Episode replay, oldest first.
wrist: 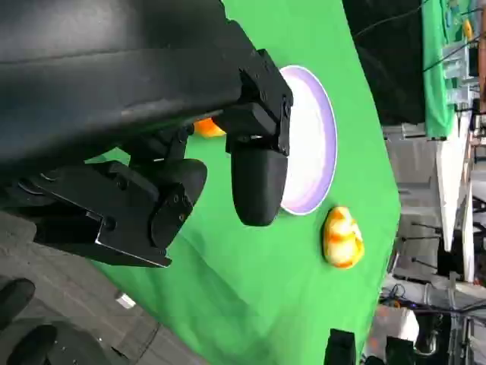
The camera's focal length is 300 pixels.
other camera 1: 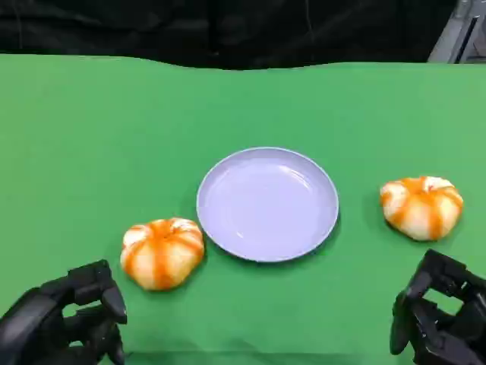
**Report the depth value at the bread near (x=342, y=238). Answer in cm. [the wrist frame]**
47.4 cm

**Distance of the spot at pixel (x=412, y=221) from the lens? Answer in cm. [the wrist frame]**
369.6 cm

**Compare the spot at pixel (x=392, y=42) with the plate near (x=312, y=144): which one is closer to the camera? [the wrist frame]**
The plate near (x=312, y=144)

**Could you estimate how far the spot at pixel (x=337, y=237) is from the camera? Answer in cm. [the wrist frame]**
47.4 cm

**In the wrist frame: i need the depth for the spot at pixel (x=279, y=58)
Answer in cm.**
39.8 cm

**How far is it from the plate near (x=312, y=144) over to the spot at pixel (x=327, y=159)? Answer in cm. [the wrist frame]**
3.7 cm

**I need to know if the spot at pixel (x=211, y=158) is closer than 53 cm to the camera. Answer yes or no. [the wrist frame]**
Yes

